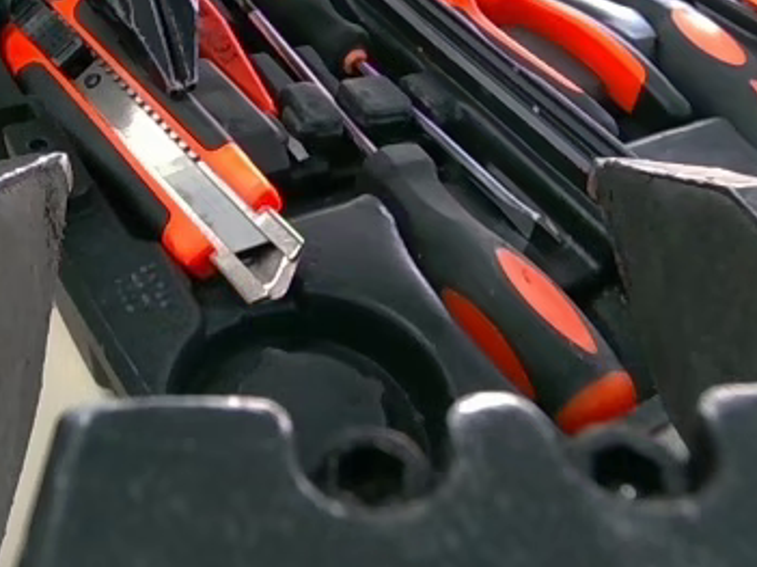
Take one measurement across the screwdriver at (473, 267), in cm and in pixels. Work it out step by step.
Physical span ≈ 2.1 cm
Edge pixels: (440, 298), (503, 242)
Span in the image = √((503 - 440)² + (298 - 242)²) = 84 px
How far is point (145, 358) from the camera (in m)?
0.167
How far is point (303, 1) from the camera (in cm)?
28.9
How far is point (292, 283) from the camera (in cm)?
19.4
